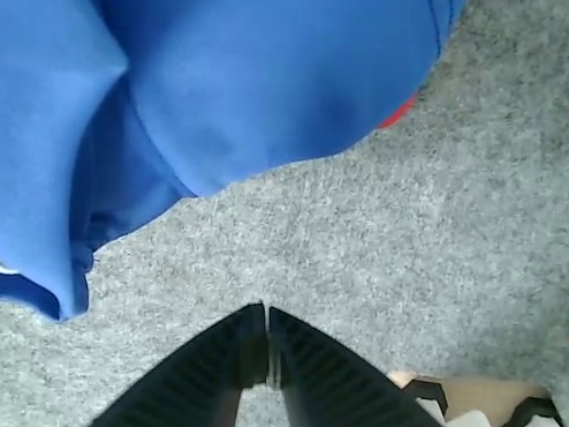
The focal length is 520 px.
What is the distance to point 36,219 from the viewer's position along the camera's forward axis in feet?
0.35

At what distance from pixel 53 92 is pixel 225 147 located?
0.06 meters

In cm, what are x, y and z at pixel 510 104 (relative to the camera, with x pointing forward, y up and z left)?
(18.7, 3.9, -8.1)

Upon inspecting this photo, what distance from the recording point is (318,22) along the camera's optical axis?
120 millimetres

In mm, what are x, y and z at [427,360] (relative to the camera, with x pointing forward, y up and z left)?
(220, -63, -61)

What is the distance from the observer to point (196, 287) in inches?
8.43

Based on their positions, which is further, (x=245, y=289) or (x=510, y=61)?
(x=245, y=289)

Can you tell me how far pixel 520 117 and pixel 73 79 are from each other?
0.16 m

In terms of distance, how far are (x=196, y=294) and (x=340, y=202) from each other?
0.233ft

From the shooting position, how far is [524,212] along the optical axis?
0.658 ft

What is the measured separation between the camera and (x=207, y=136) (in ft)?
0.45

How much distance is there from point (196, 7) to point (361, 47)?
41mm

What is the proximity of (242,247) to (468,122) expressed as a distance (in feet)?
0.32

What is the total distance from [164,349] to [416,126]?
140 mm

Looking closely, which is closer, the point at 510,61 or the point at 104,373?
the point at 510,61

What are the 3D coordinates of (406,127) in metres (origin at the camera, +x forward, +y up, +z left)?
(0.190, 0.031, -0.044)

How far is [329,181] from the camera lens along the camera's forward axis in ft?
0.65

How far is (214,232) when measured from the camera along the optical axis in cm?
20.5

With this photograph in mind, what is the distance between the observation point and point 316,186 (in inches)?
7.81

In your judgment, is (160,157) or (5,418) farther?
(5,418)

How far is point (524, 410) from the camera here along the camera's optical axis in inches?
9.34

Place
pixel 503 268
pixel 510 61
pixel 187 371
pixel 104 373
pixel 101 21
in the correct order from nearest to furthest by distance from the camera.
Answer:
pixel 101 21 → pixel 187 371 → pixel 510 61 → pixel 503 268 → pixel 104 373

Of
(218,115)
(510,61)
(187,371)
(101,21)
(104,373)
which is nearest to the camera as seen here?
(101,21)
